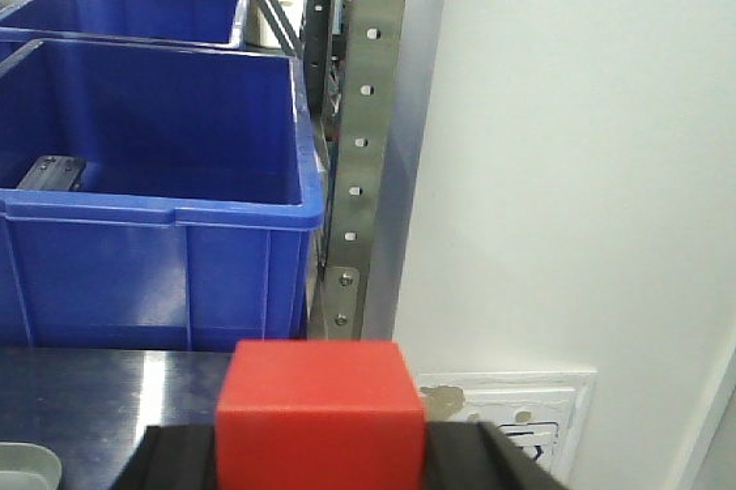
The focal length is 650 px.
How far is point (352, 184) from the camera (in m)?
0.653
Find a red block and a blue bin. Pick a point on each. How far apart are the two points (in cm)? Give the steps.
Red block: pixel (322, 418), depth: about 9.7 cm
Blue bin: pixel (177, 248), depth: about 51.5 cm
Offset in the image plane: about 12.5 cm
Depth offset = 51.5 - 9.7 = 41.8 cm
Total distance = sqrt(offset in the image plane^2 + depth offset^2) = sqrt(12.5^2 + 41.8^2) = 43.6 cm
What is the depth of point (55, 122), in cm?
87.8
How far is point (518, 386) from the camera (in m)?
0.881
